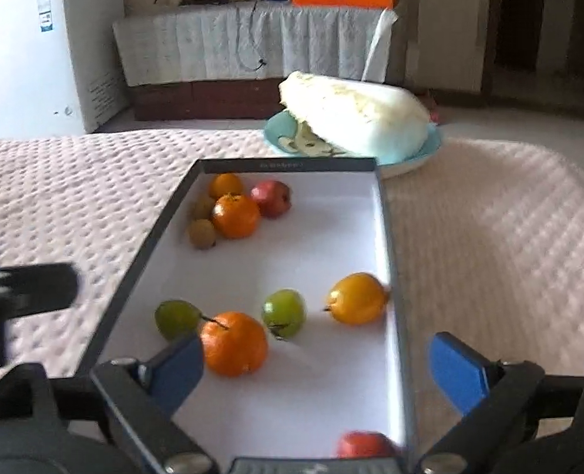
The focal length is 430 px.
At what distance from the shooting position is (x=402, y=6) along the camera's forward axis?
1819 mm

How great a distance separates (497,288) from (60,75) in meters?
1.950

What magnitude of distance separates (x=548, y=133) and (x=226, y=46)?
159.8 centimetres

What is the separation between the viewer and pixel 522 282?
31.0cm

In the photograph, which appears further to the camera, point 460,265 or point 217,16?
point 217,16

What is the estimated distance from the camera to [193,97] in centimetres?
187.6

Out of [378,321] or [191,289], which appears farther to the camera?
[191,289]

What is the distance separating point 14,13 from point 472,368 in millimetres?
2152

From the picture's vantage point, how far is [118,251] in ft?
1.221

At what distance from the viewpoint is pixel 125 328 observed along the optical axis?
268 millimetres

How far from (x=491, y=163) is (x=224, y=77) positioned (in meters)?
1.546

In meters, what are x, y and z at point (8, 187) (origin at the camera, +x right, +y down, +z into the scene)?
(-0.383, -0.064, 0.494)

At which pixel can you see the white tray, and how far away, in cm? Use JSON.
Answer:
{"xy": [385, 248], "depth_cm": 29.9}

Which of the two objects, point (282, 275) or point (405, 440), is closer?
point (405, 440)

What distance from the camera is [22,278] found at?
142 millimetres

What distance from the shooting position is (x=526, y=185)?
0.437 meters

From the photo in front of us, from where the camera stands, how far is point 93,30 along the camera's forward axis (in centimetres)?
171.5

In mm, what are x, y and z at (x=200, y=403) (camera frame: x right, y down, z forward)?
(-55, 98, 241)

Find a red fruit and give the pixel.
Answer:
(364, 444)
